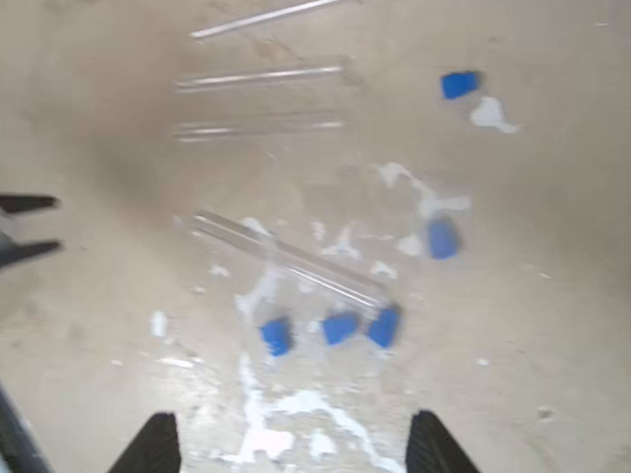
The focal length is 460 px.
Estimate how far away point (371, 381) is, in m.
0.29
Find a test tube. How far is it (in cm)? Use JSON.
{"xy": [343, 283], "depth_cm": 30.7}
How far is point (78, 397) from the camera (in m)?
0.35
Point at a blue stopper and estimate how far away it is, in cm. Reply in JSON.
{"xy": [462, 80], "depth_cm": 30.9}
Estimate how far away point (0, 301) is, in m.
0.40
